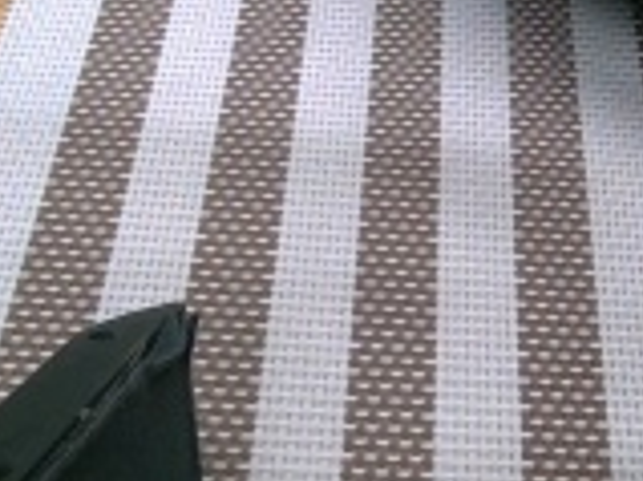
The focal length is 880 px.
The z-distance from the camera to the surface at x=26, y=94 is 14.3 cm.
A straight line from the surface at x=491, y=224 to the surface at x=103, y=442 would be 7.2 cm long.
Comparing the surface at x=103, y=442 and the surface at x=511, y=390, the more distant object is the surface at x=511, y=390.
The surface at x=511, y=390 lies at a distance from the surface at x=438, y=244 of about 2.4 cm.
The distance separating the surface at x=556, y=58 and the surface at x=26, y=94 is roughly 8.4 cm.
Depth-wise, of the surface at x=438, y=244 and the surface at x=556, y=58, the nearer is the surface at x=438, y=244.
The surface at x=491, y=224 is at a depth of 12.8 cm.
